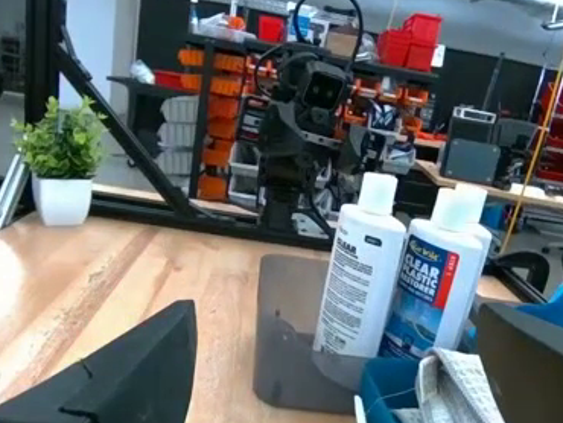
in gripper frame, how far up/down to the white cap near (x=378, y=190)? 4.2cm down
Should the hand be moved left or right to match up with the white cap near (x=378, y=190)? right
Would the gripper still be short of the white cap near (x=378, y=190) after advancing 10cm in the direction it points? yes
